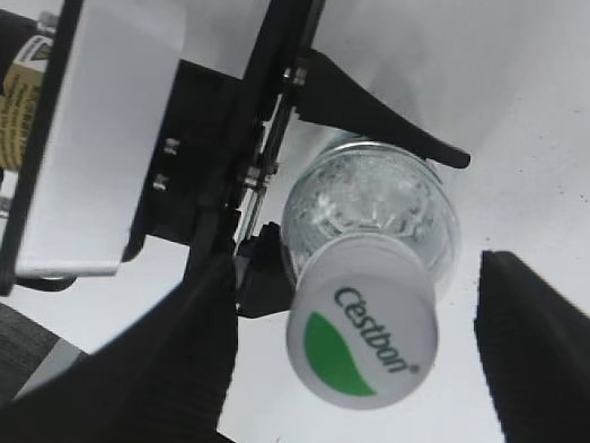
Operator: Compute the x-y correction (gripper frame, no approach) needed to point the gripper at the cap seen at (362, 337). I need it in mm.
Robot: 1 mm to the right and 5 mm down
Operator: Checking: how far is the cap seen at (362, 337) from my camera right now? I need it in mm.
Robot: 117 mm
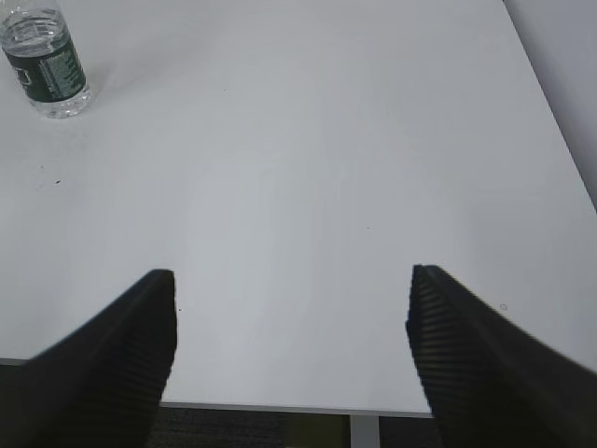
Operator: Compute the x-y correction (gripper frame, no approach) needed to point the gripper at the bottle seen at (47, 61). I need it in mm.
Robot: 218 mm to the left and 21 mm up
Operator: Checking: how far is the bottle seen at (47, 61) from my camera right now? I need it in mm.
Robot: 416 mm
